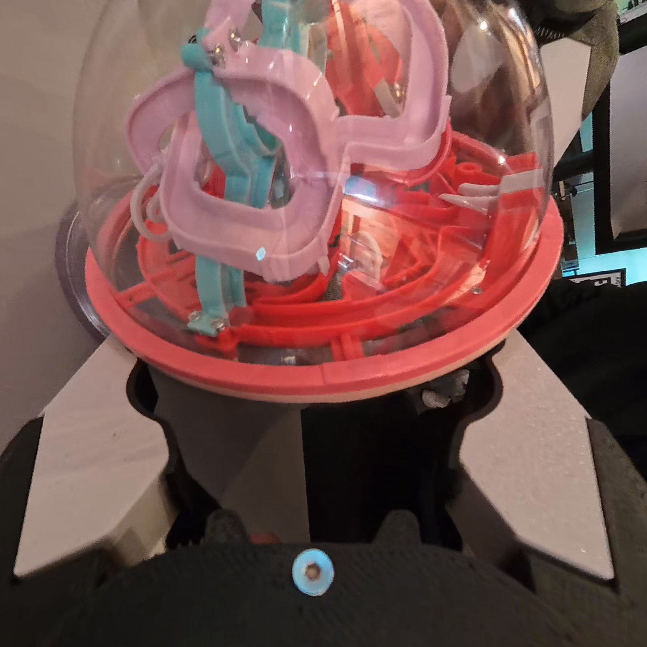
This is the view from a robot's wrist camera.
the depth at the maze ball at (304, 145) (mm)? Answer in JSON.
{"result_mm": 73}
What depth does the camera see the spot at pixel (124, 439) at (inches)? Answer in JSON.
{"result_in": 2.8}
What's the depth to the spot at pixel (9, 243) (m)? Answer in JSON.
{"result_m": 0.136}
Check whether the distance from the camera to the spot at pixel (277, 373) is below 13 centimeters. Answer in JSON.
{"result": true}
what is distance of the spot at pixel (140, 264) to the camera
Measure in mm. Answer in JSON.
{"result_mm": 89}
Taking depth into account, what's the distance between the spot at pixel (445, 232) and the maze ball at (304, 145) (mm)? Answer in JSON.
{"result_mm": 38}
